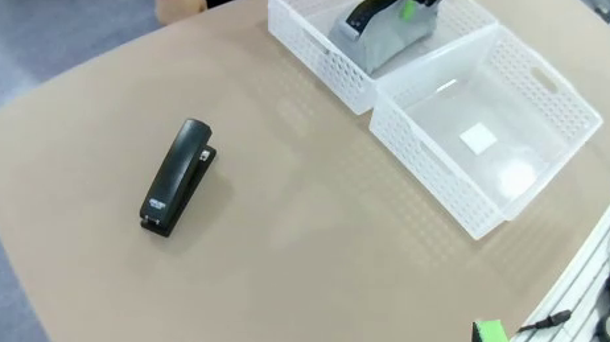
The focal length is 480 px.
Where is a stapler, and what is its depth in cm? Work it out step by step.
Position in the image: (177, 177)
Edges: (151, 230), (206, 125)
Apparent size = sqrt((206 - 151)^2 + (230 - 125)^2) = 119 px
Real size ≈ 12.0 cm
Depth = focal length * real size / apparent size = 480 * 12.0 / 119 = 48.4 cm
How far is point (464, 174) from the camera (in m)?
0.48
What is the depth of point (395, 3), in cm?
59.4
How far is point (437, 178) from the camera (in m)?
0.53
